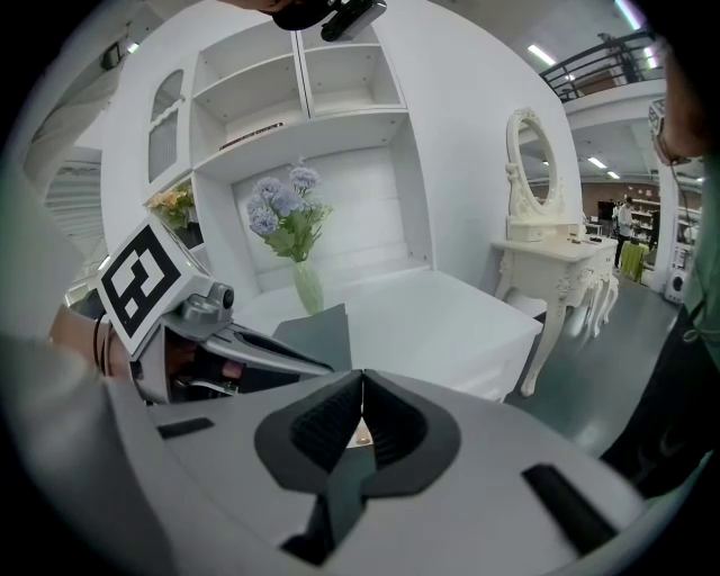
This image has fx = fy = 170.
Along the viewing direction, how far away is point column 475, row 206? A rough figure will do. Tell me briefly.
Roughly 0.73 m from the viewpoint.
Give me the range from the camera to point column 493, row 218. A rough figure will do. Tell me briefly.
The camera is 0.76 m from point column 493, row 218.
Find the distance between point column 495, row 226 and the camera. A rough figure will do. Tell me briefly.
Approximately 0.77 m.
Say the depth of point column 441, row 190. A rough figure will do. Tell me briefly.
Looks like 0.69 m.
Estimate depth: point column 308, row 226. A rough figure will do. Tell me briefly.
Approximately 0.32 m.
